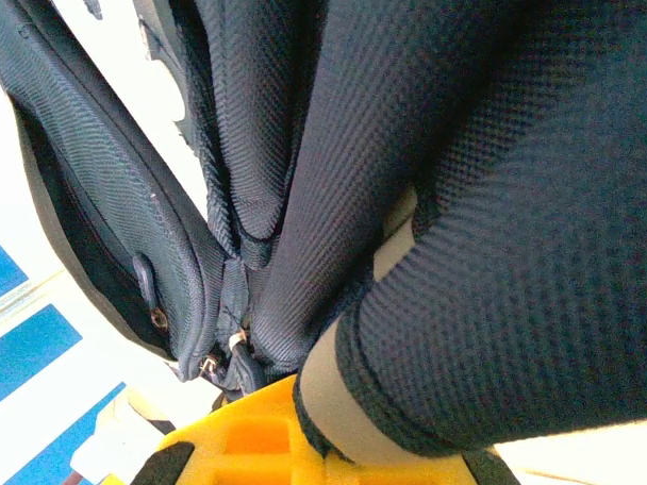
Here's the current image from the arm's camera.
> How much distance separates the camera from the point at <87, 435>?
27.4 inches
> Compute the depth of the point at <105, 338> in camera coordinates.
30.6 inches
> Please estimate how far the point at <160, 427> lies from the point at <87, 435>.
23.3 inches
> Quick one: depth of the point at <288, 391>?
3.2 inches
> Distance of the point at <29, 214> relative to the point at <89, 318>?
9.6 inches
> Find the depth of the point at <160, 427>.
9.5 inches
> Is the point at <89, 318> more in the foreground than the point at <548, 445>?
No
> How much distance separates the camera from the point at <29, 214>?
24.9 inches
